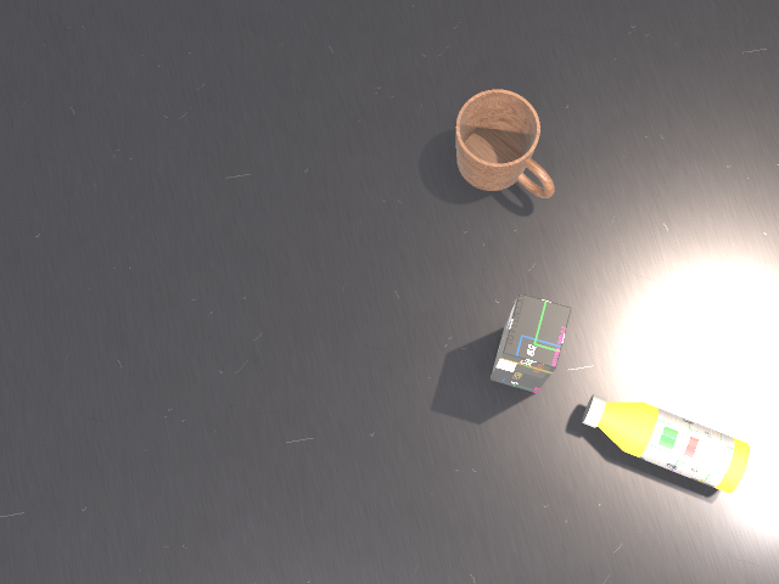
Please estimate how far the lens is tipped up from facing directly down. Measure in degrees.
15

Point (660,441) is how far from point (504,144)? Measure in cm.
35.2

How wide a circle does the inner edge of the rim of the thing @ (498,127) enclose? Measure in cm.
7.7

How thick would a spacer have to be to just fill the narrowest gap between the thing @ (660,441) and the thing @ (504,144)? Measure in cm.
20.4

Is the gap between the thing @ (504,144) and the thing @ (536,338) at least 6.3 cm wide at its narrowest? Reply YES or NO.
YES

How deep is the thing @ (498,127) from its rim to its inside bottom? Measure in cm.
7.6

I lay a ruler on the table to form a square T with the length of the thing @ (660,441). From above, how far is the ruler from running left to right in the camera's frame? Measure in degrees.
65

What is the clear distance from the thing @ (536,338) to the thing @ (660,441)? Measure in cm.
5.0

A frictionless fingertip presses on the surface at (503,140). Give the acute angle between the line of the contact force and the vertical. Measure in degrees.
1

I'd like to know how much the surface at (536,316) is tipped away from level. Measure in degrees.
0

